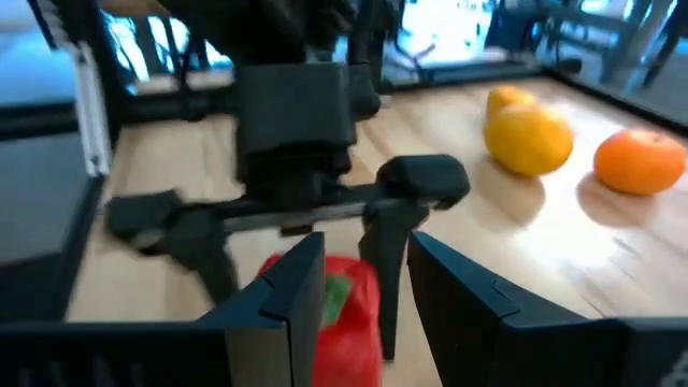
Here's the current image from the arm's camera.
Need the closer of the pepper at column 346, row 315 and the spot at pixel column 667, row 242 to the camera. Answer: That's the pepper at column 346, row 315.
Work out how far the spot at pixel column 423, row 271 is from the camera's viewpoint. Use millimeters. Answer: It's about 92 millimeters away.
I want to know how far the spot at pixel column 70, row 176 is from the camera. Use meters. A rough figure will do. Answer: Around 0.37 meters.
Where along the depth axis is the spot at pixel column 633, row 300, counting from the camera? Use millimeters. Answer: I'd estimate 268 millimeters.
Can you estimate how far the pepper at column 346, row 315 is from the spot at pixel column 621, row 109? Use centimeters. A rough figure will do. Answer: They're about 64 centimeters apart.
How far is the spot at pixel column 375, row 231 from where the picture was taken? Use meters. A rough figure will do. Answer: I'd estimate 0.18 meters.
